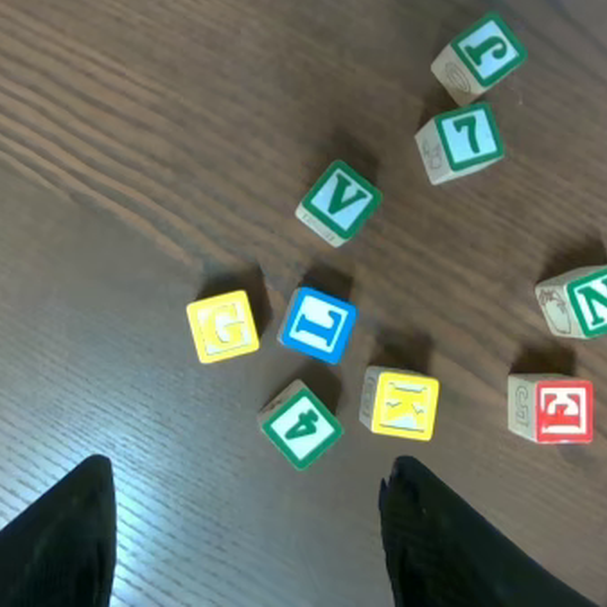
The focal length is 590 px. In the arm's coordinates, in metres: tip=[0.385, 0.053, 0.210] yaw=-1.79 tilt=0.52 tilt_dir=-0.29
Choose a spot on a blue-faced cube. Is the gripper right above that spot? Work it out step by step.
Blue-faced cube: pixel (318, 322)
Going straight down, the gripper lands at: (225, 373)
Gap right in the image ≈ 0.045 m
Gap up in the image ≈ 0.028 m
Image right, in the arm's axes = (cos(yaw), sin(yaw)) = (cos(-1.79), sin(-1.79)) = (-0.217, -0.976)
Image up, in the arm's axes = (-sin(yaw), cos(yaw)) = (0.976, -0.217)
Move = gap right · image right + gap up · image up = 0.045 · (-0.217, -0.976) + 0.028 · (0.976, -0.217) = (0.018, -0.050) m
New position = tip + move = (0.385, 0.053) + (0.018, -0.050) = (0.403, 0.003) m
Length of the move = √(0.018² + (-0.050)²) = 0.053 m
Lined up (within 0.02 m)? 0.053 ≥ 0.02, so no
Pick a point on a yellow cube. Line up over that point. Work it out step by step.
Yellow cube: pixel (223, 325)
Going straight down, the gripper lands at: (225, 373)
Gap right in the image ≈ -0.002 m
Gap up in the image ≈ 0.025 m
Image right, in the arm's axes = (cos(yaw), sin(yaw)) = (cos(-1.79), sin(-1.79)) = (-0.217, -0.976)
Image up, in the arm's axes = (-sin(yaw), cos(yaw)) = (0.976, -0.217)
Move = gap right · image right + gap up · image up = -0.002 · (-0.217, -0.976) + 0.025 · (0.976, -0.217) = (0.025, -0.003) m
New position = tip + move = (0.385, 0.053) + (0.025, -0.003) = (0.410, 0.050) m
Length of the move = √(0.025² + (-0.003)²) = 0.025 m
Already lined up (within 0.02 m)? 0.025 ≥ 0.02, so no
